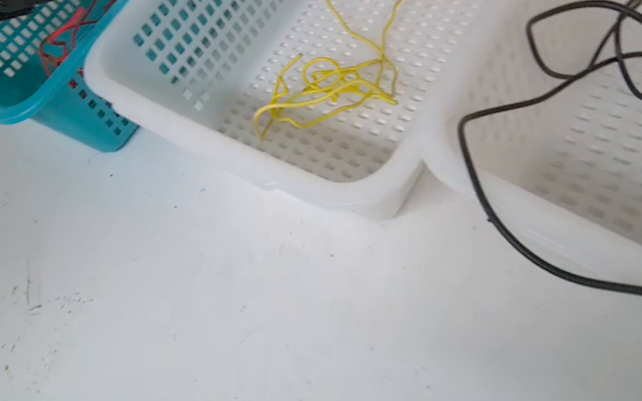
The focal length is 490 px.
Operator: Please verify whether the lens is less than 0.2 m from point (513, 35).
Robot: no
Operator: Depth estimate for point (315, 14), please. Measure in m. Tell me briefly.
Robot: About 0.45 m.
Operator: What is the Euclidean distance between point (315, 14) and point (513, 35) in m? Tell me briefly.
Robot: They're about 0.23 m apart.
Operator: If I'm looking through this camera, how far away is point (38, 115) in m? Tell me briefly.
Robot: I'd estimate 0.36 m.
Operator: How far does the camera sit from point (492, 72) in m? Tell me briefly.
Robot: It's 0.25 m away.
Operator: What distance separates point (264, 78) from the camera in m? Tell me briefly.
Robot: It's about 0.43 m away.
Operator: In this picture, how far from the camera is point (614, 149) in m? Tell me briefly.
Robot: I'd estimate 0.30 m.
